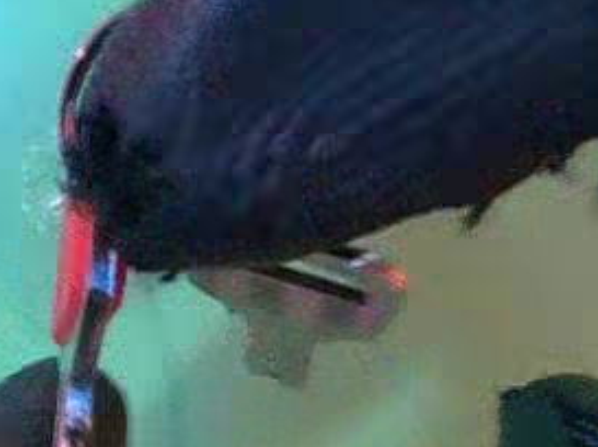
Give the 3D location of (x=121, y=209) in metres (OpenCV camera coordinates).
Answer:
(-0.013, -0.001, 0.068)

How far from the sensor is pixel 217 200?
0.07m

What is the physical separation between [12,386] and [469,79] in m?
0.05

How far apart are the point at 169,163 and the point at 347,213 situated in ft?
0.04

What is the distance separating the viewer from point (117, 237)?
2.71 inches

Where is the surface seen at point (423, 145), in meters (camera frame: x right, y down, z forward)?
(0.009, -0.005, 0.065)

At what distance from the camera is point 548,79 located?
0.208 feet

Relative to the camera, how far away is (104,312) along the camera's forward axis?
7.8 centimetres

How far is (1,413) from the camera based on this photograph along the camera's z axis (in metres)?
0.08

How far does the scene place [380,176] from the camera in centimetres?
6.5

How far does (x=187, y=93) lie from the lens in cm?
6.4

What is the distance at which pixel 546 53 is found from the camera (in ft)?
0.21
